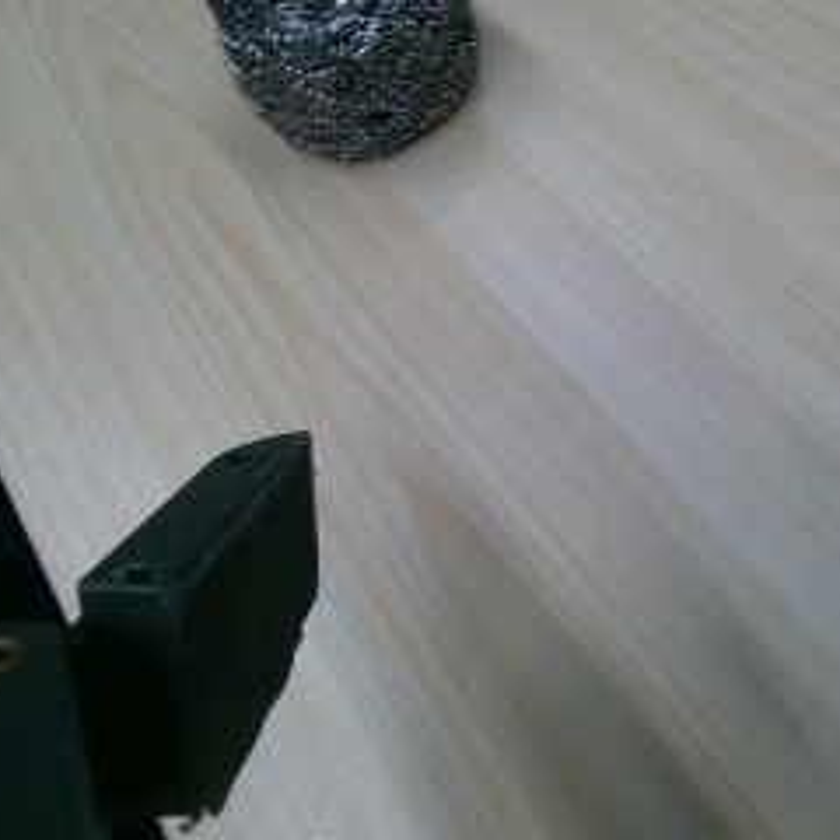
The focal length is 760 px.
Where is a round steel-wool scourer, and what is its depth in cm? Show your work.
Pixel: (351, 68)
Endpoints: (236, 80), (470, 80)
Apparent size = 470 - 236 = 234 px
Real size ≈ 5.4 cm
Distance from the camera = focal length × real size / apparent size = 760 × 5.4 / 234 = 17.5 cm
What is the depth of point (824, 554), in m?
0.138
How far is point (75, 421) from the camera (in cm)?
16.4
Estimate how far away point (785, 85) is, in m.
0.186
